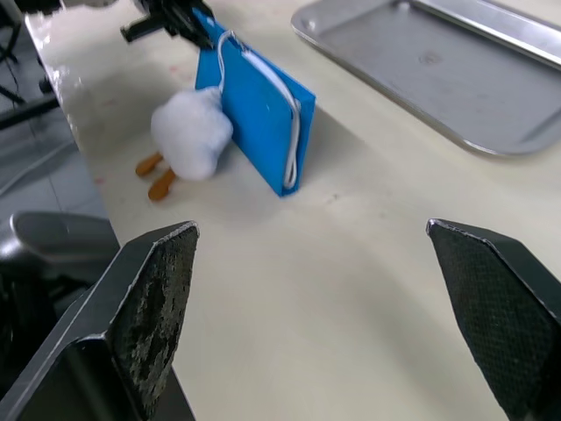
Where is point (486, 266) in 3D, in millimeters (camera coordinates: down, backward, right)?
(13, -73, 45)

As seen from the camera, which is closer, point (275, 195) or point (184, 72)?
point (275, 195)

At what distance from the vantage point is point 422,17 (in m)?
0.43

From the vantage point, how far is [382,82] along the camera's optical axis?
34.3 centimetres

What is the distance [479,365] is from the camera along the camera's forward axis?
7.8 cm

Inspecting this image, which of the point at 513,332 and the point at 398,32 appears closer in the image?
the point at 513,332

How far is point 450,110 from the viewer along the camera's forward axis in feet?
1.04

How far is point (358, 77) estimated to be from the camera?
0.36 m

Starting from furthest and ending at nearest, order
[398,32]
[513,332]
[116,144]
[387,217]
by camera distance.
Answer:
[398,32], [116,144], [387,217], [513,332]

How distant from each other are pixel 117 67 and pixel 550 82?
1.545 ft

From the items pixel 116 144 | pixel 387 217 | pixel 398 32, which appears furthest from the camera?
pixel 398 32

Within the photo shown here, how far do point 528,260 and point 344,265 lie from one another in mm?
170

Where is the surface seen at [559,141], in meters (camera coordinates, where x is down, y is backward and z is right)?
(-0.054, -0.284, 0.235)

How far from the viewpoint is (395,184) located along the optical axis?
27.1 centimetres

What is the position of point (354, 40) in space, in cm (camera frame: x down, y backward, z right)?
(-19.4, -40.0, 8.8)

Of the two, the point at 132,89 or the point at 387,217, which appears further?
the point at 132,89

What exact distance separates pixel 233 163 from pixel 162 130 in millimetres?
64

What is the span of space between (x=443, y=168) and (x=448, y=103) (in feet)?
0.28

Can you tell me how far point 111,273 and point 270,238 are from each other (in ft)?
0.62

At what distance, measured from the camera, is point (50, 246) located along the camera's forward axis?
0.41 m

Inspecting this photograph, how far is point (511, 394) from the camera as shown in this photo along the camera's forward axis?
0.07 meters

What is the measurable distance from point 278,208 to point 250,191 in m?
0.03

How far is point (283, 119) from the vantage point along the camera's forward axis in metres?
0.24
